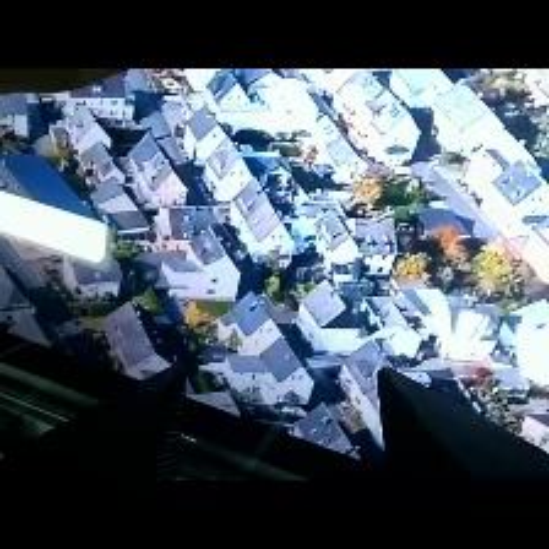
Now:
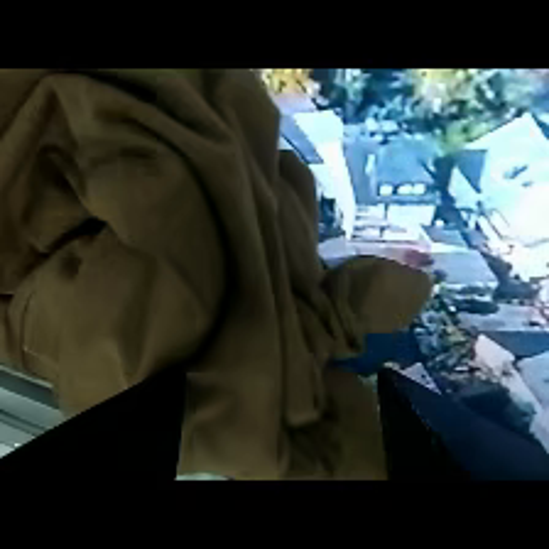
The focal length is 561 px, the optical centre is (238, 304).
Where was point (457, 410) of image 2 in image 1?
on the gripper
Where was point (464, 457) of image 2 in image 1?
on the gripper
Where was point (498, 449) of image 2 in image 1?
on the gripper
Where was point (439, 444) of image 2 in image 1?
on the gripper
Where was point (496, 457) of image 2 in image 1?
on the gripper
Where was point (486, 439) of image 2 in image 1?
on the gripper
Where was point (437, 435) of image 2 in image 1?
on the gripper
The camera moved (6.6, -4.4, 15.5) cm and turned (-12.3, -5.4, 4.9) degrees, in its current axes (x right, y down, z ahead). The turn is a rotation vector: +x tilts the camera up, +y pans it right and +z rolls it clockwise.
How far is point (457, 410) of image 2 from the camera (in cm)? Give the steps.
Match in image 1: it moves with the camera, so can't triangulate
Depth by eye ≈ 14.1 cm
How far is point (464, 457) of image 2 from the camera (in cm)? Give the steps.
Match in image 1: it moves with the camera, so can't triangulate
Depth by eye ≈ 12.5 cm
